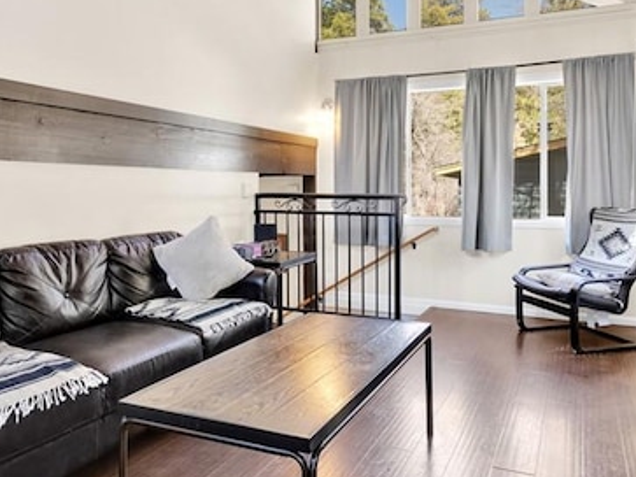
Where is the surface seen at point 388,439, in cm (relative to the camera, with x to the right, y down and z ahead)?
(34, 94, 259)

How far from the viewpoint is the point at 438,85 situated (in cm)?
527

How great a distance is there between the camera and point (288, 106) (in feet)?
17.0

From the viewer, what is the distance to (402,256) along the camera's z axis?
215 inches

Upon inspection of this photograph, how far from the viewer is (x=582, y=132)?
4.53m

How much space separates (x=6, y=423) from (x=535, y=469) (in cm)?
203

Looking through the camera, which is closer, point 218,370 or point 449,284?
point 218,370

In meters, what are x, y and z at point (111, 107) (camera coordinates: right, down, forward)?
(-1.28, -0.82, 3.31)

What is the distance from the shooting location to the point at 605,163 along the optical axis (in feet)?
14.7

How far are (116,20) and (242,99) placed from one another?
1.39 metres

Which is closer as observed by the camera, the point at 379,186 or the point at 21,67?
the point at 21,67

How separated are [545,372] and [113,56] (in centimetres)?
341

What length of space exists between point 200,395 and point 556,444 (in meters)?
1.74

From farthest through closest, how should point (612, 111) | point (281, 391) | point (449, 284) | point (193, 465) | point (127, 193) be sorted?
point (449, 284)
point (612, 111)
point (127, 193)
point (193, 465)
point (281, 391)

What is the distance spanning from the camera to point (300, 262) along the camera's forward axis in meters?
4.19

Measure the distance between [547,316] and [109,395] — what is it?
3.97 metres

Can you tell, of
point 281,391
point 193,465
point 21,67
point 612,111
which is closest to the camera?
point 281,391

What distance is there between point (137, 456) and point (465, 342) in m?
2.57

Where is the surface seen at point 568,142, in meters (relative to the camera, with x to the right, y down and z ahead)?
(2.23, -0.86, 4.63)

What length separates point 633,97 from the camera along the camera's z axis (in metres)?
4.33

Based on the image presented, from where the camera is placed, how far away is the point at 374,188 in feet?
17.8

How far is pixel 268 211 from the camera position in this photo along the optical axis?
4923mm
